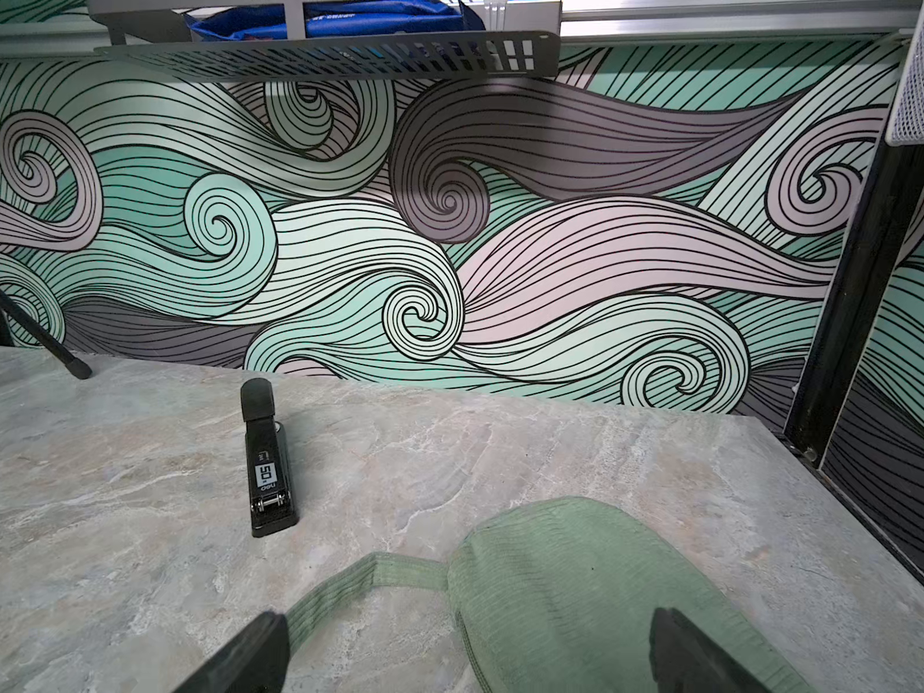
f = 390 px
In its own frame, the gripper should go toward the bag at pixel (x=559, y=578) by sixty millimetres right and one hundred fifty millimetres down.
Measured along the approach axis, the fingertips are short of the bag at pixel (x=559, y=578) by ninety-eight millimetres.
